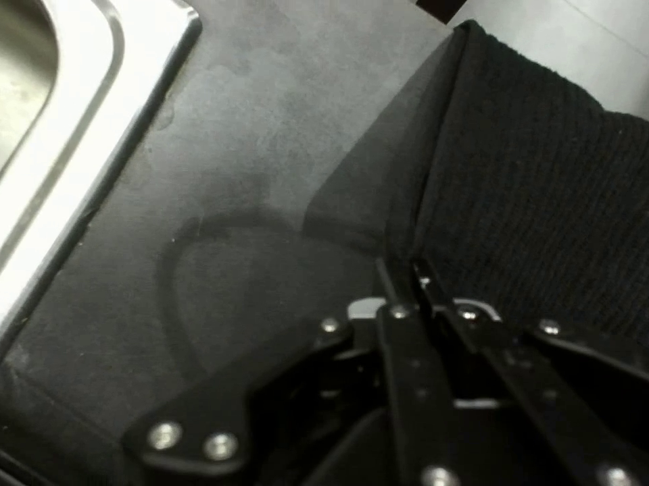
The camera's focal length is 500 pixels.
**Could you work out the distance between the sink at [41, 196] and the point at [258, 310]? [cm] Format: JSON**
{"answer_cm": 11.7}

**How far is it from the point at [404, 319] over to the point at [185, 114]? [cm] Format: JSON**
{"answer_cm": 16.7}

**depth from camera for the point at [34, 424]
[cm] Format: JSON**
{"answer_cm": 23.9}

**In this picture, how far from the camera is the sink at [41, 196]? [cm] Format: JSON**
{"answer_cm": 23.5}

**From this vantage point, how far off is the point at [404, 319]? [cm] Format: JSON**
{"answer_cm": 12.5}

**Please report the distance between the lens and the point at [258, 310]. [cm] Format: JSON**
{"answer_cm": 24.5}

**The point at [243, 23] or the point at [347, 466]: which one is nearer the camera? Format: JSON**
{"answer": "point at [347, 466]"}

